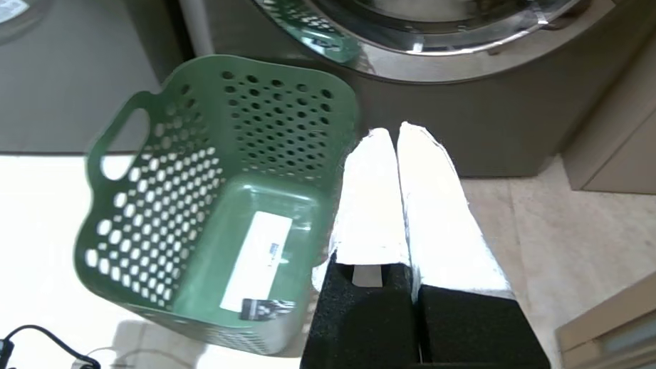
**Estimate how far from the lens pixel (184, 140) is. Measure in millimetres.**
Close to 716 millimetres.

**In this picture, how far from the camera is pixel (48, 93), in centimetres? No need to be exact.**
Roughly 78 centimetres.

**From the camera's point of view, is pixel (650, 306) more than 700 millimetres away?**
No

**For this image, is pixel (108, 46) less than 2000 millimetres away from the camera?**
Yes

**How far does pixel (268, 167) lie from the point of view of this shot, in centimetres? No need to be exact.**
It's about 87 centimetres away.

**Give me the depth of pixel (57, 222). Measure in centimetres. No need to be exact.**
86 centimetres.

